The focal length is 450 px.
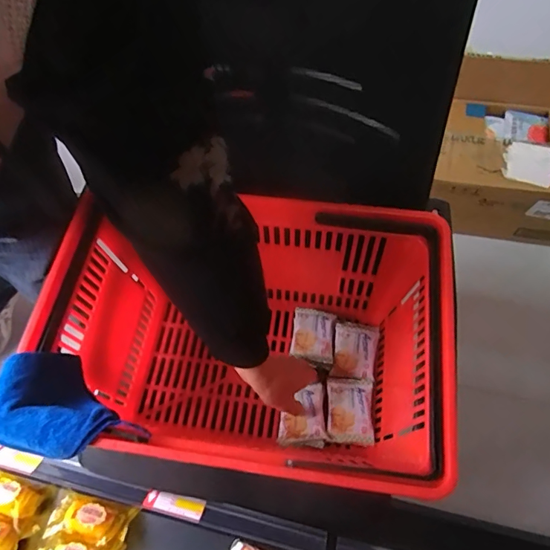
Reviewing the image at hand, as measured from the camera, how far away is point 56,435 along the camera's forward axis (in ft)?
1.475

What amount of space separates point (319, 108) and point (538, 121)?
0.799 meters

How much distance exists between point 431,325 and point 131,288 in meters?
0.444

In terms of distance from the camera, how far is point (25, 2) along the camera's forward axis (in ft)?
0.571

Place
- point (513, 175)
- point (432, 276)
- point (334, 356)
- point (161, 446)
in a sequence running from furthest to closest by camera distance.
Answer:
1. point (513, 175)
2. point (334, 356)
3. point (432, 276)
4. point (161, 446)

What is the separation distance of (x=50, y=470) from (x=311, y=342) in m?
0.466

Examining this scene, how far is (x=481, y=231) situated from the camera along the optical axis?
121.1cm

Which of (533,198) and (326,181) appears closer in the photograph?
(326,181)

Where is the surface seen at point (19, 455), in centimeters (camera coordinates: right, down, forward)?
(-42.1, 29.8, 73.4)

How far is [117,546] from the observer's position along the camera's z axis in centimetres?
64.5

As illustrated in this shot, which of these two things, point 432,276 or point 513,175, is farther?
point 513,175

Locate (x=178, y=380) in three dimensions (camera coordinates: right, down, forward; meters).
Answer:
(-0.156, 0.170, 0.715)

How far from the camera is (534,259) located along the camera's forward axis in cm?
126.2

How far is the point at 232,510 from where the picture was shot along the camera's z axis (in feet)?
2.294

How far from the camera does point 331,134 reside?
0.656 meters

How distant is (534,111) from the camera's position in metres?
1.166

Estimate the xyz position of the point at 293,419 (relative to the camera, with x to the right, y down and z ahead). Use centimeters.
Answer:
(2.6, 20.8, 64.0)

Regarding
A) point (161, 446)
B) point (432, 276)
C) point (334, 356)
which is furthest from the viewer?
point (334, 356)

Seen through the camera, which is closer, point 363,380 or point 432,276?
point 432,276

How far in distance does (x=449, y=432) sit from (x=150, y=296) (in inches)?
19.60

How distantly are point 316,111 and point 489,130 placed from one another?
0.719 metres

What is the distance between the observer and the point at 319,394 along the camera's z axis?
664mm

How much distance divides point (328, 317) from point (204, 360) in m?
0.214
